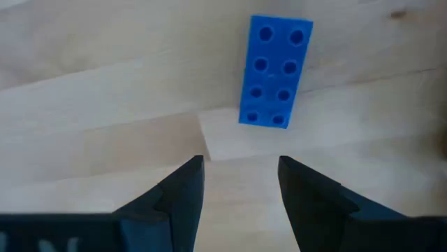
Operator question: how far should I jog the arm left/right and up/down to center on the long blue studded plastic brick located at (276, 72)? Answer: right 19 millimetres, up 39 millimetres
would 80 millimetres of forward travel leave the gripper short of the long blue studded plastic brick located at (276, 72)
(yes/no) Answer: no
